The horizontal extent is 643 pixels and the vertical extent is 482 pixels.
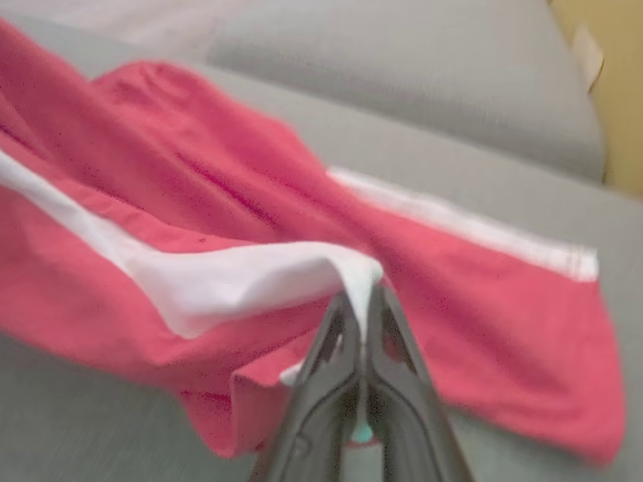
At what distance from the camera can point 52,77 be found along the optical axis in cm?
19.7

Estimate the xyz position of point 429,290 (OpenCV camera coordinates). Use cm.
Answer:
(5.2, 2.4, 22.3)

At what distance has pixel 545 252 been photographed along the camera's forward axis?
29.2 centimetres

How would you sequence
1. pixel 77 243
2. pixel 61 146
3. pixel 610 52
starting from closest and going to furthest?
1. pixel 77 243
2. pixel 61 146
3. pixel 610 52

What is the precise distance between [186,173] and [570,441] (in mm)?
204

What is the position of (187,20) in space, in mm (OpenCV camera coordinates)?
(-418, -690, 1539)

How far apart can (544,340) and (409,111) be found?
1.376 ft

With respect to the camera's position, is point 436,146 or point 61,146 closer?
point 61,146

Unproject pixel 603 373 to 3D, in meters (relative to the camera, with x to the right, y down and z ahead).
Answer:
(0.138, 0.065, 0.218)

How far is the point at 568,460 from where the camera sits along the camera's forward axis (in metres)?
0.20

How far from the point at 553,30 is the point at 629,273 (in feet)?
2.65

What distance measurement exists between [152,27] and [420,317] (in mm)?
1496

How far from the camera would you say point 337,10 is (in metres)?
0.67

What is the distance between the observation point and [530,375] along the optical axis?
20.9cm

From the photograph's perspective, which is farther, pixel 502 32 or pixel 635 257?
pixel 502 32

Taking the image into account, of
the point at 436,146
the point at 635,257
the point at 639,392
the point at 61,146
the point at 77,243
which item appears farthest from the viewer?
the point at 436,146

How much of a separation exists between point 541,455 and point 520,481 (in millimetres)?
17

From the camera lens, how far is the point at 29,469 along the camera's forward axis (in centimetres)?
16.4

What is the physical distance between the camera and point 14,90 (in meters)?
0.19

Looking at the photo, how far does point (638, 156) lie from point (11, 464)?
2.231ft

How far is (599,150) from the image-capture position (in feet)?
1.98

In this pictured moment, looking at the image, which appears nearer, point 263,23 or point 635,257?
point 635,257

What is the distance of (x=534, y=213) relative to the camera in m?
0.34
